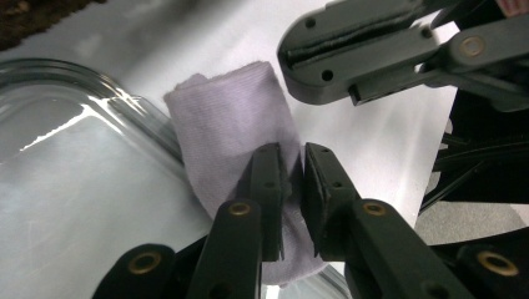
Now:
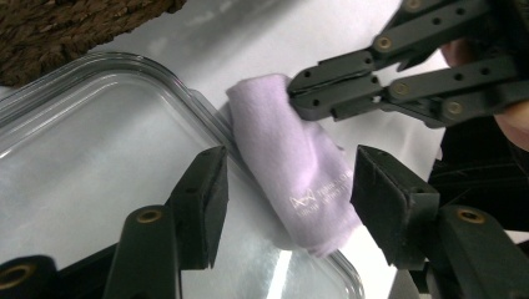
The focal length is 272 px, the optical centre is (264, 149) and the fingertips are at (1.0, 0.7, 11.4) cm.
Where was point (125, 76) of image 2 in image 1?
[43, 88]
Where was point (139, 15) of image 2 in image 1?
[46, 10]
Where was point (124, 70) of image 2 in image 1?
[41, 80]
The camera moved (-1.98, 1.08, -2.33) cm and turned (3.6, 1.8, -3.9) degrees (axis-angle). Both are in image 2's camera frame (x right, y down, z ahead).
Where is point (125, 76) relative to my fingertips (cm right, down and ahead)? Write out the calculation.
Same point in image 1: (43, 88)
Lens distortion: small
With the camera's turn undone = (43, 88) rotated by (-3.6, -1.8, 3.9) degrees = (36, 89)
Parallax in x = 36 - 125 = -89 px
Pixels from centre = 36 - 264 = -228 px
Depth = (focal length × move right - pixels from centre × move ahead) / parallax = (272 × (-1.98) - (-228) × (-2.33)) / (-89) = (-538.56 - 531.24) / (-89) = -1069.8 / (-89) = 12.0 cm
Right of the camera = (x - centre x) × depth / focal length = (125 - 264) × 12.0 / 272 = -6.1 cm
Down from the camera = (y - centre y) × depth / focal length = (76 - 149) × 12.0 / 272 = -3.2 cm
From the fingertips = (right, down, depth) - fingertips = (-6.1, -3.2, 12.0) - (1.0, 0.7, 11.4) = (-7.1, -3.9, 0.6) cm
Between the fingers? no
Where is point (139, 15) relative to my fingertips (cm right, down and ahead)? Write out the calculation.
Same point in image 1: (46, 10)
Lens distortion: small
With the camera's turn undone = (46, 10) rotated by (-3.6, -1.8, 3.9) degrees = (48, 13)
Parallax in x = 48 - 139 = -91 px
Pixels from centre = 48 - 264 = -216 px
Depth = (focal length × move right - pixels from centre × move ahead) / parallax = (272 × (-1.98) - (-216) × (-2.33)) / (-91) = (-538.56 - 503.28) / (-91) = -1041.84 / (-91) = 11.4 cm
Right of the camera = (x - centre x) × depth / focal length = (139 - 264) × 11.4 / 272 = -5.2 cm
Down from the camera = (y - centre y) × depth / focal length = (15 - 149) × 11.4 / 272 = -5.6 cm
From the fingertips = (right, down, depth) - fingertips = (-5.2, -5.6, 11.4) - (1.0, 0.7, 11.4) = (-6.2, -6.3, 0.0) cm
Between the fingers? no
